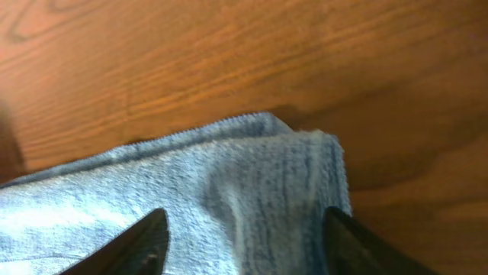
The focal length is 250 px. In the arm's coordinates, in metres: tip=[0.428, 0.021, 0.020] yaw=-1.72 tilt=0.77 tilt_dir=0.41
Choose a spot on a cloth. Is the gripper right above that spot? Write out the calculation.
Cloth: at (242, 176)
Where the gripper would land: (249, 225)
Gap right in the image ≈ -0.002 m
Gap up in the image ≈ 0.020 m
Image right, in the arm's axes = (cos(yaw), sin(yaw)) = (cos(-1.72), sin(-1.72)) = (-0.149, -0.989)
Image up, in the arm's axes = (-sin(yaw), cos(yaw)) = (0.989, -0.149)
Move = gap right * image right + gap up * image up = -0.002 * (-0.149, -0.989) + 0.020 * (0.989, -0.149) = (0.020, -0.001) m
Goal = tip + move = (0.428, 0.021) + (0.020, -0.001) = (0.448, 0.020) m
Distance to move = sqrt(0.020^2 + (-0.001)^2) = 0.02002 m
Lined up (within 0.02 m)? 0.02002 >= 0.02, so no
